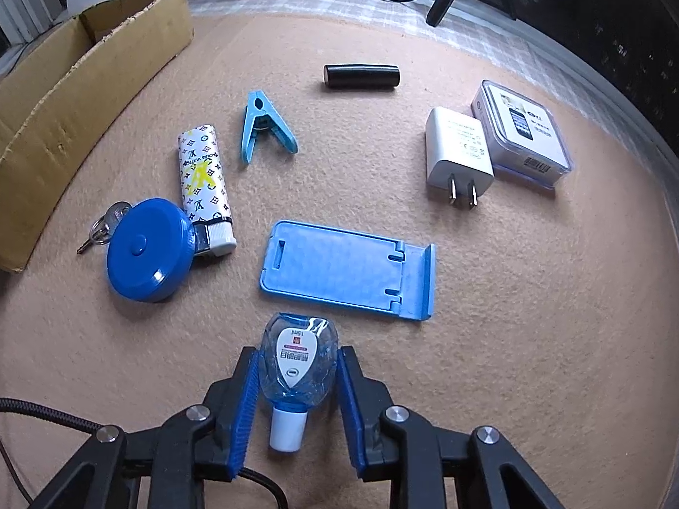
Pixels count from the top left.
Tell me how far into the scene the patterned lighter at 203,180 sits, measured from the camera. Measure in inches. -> The patterned lighter at 203,180 sits about 5.7 in away.
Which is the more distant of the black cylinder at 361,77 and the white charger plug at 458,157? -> I'd go with the black cylinder.
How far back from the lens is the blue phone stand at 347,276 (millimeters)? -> 135 mm from the camera.
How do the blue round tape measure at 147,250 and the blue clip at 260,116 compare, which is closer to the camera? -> The blue round tape measure.
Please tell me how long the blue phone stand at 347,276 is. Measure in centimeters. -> Roughly 7.9 cm.
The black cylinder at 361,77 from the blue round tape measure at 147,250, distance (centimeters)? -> About 17.1 cm apart.
